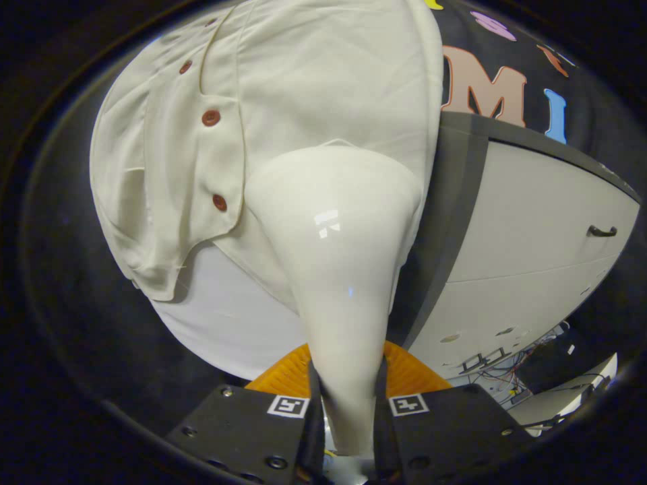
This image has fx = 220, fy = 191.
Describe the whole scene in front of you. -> Your gripper is holding a smooth, glossy white object that widens away from you, over a cream garment with brown buttons laid on a white surface. To the right is a white cabinet with a grey edge and a dark handle, with some cables near its lower end. Colourful letter shapes lie on a dark surface at the upper right.
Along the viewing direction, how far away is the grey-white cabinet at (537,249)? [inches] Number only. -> 5.0
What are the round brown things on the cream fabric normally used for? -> Fastening clothing.
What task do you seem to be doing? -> Ironing or steaming a garment.
